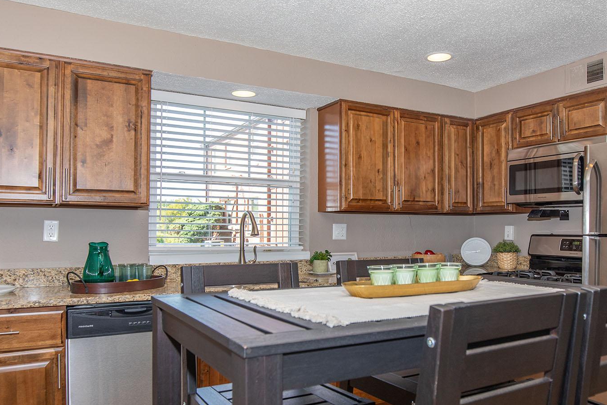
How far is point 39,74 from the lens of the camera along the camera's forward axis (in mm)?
2736

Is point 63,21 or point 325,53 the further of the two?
point 325,53

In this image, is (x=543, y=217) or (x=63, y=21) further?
(x=543, y=217)

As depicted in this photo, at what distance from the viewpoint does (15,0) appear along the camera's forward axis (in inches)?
108

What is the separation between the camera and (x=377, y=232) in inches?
162

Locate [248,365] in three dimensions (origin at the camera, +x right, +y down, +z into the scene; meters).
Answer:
(-0.10, 0.30, 0.94)

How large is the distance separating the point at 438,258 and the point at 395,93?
139 cm

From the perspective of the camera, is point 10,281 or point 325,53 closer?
point 10,281

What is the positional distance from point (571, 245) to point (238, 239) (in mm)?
2357

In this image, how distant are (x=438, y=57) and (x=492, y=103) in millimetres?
917

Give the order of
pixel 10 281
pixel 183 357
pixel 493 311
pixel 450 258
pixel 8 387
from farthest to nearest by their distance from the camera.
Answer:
pixel 450 258, pixel 10 281, pixel 8 387, pixel 183 357, pixel 493 311

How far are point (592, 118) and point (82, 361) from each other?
11.0 feet

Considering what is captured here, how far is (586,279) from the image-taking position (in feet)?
8.71

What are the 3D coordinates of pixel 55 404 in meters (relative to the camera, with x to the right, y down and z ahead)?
(-1.13, 0.92, 2.33)

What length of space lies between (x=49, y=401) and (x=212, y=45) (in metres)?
2.16

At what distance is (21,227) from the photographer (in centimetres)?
294

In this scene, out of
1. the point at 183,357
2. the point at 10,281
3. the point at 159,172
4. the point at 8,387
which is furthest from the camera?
the point at 159,172

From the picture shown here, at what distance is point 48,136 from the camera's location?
2.71 metres

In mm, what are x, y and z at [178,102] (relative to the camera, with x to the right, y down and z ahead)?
(-816, -643, 3468)

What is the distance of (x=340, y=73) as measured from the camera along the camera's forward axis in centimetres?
372

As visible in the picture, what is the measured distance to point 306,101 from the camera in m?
3.76

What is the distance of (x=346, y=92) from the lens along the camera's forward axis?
373 centimetres

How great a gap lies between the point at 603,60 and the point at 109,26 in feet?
9.96
